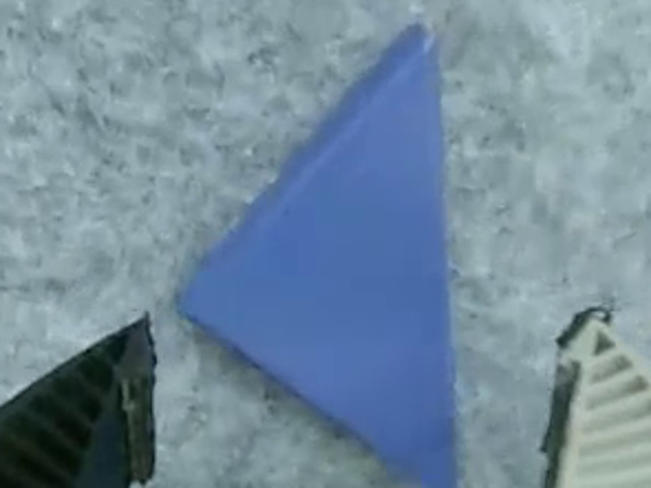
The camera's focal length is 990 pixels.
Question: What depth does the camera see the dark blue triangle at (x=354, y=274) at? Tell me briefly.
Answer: Around 130 mm.

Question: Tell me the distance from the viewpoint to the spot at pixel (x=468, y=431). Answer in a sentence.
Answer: That's 147 mm.

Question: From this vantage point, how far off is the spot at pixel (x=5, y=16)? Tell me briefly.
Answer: 120 mm from the camera.

